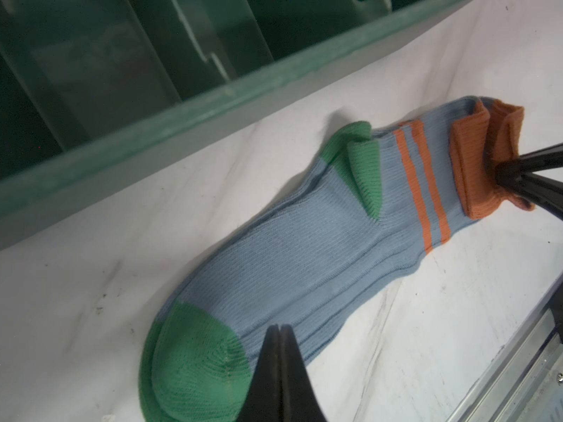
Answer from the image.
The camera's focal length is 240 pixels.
### Checking: how far is the spot at (278, 225) from my camera right now?
roughly 142 millimetres

### Looking at this photo, what's the depth of the spot at (84, 91)?
roughly 109 millimetres

### Does the spot at (544, 241) or the spot at (367, 359) sit farther from the camera?
the spot at (544, 241)

### From the camera's point of view, how much farther is the spot at (433, 328) than the spot at (295, 350)?
roughly 114 millimetres

### Estimate depth: the spot at (510, 249).
roughly 228 millimetres

